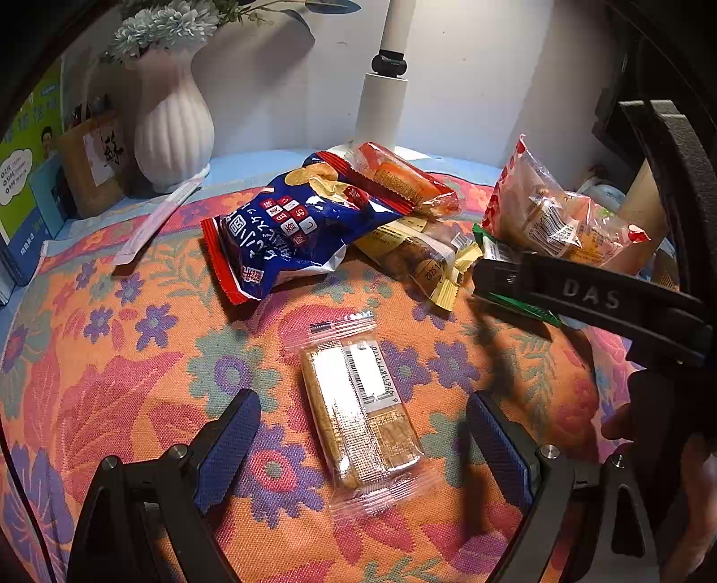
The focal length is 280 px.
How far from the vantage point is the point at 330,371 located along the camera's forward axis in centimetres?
11.4

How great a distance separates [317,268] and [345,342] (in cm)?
4.7

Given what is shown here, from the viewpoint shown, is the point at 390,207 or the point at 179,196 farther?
the point at 179,196

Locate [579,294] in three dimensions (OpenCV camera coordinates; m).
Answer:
(0.076, -0.007, 0.072)

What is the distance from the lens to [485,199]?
24.3cm

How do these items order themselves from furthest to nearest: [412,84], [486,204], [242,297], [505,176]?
[412,84] → [486,204] → [505,176] → [242,297]

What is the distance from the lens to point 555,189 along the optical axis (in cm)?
13.1

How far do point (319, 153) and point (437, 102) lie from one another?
26.0 centimetres

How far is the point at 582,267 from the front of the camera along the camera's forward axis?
7.1cm

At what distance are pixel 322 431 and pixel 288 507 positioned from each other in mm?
36

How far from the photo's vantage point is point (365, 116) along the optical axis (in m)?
0.239

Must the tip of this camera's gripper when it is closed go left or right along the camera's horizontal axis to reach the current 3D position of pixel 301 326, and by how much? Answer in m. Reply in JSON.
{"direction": "left", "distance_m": 0.029}

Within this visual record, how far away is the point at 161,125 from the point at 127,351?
8.41 inches

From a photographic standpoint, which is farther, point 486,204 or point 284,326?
point 486,204

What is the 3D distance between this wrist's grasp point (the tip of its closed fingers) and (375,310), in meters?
0.045

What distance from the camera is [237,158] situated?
0.941ft

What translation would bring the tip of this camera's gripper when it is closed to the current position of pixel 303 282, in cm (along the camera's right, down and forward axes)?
(-3.2, -5.5, 2.7)

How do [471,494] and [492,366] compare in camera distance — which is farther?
[492,366]

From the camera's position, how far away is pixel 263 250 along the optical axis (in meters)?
0.133

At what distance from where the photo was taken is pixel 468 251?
170 millimetres

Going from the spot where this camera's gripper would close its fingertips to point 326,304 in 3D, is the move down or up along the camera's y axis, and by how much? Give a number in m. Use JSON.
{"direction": "up", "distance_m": 0.041}

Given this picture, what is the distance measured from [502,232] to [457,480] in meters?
0.169

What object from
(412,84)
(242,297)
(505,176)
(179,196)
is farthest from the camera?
(412,84)

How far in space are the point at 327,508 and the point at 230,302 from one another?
0.115 metres

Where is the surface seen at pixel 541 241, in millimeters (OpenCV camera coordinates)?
(119, -50, 148)

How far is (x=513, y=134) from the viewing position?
0.340 m

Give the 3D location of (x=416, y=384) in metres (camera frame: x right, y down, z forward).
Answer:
(0.028, 0.033, 0.129)
